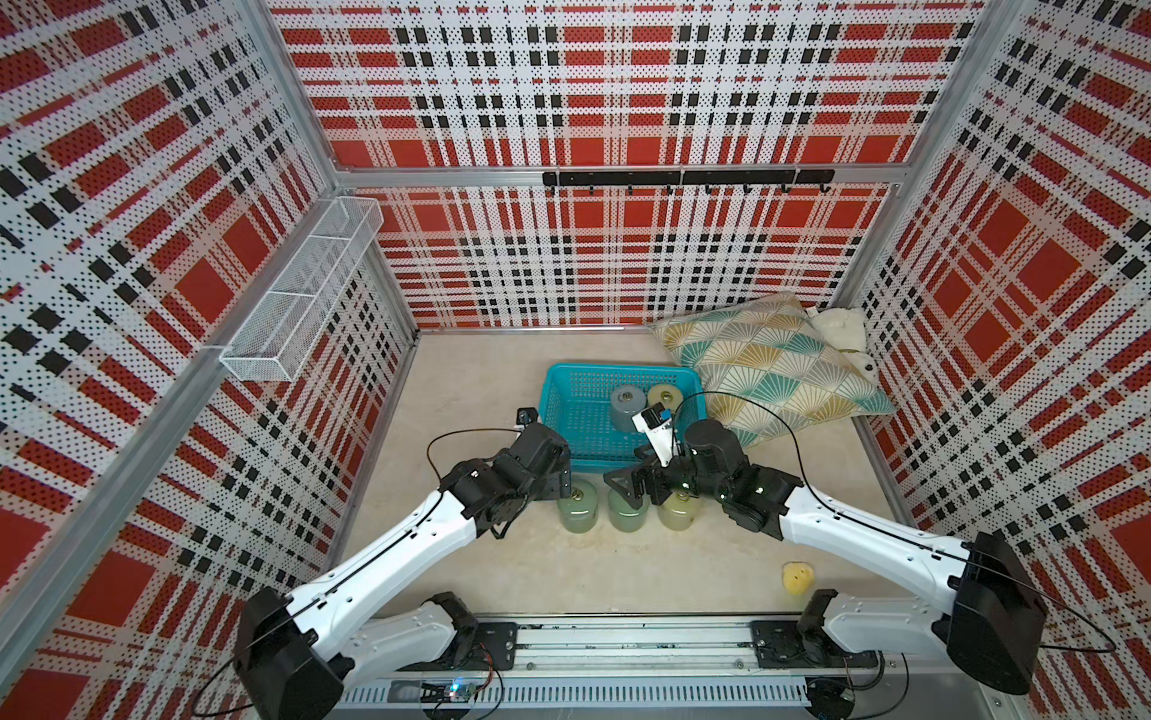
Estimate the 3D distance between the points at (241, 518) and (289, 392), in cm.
22.2
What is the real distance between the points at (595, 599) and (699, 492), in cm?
31.7
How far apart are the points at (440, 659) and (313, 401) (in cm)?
54.5
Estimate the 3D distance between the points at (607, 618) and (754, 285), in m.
0.89
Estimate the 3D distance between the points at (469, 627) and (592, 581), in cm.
25.6
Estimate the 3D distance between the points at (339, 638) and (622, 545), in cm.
55.5
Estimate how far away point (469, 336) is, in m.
1.27
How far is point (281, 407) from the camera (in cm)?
78.0
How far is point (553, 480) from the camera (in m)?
0.70
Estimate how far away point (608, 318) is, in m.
1.29
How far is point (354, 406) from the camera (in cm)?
101.6
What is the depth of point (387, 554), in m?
0.46
